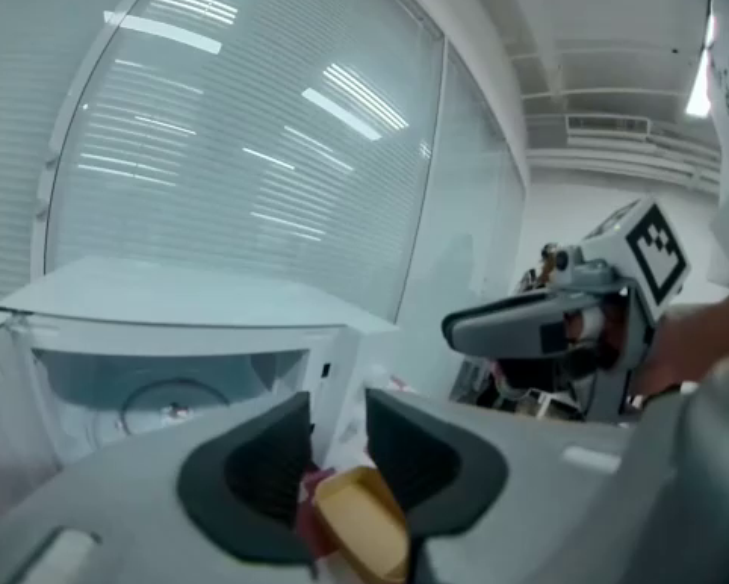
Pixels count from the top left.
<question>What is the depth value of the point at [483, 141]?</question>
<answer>140.3 centimetres</answer>
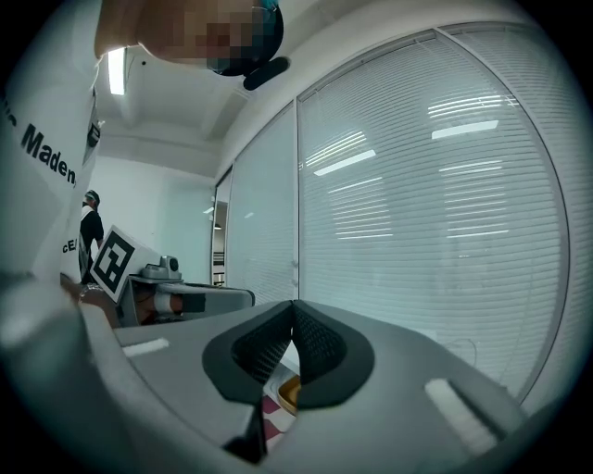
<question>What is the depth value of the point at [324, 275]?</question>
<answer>62.0 centimetres</answer>
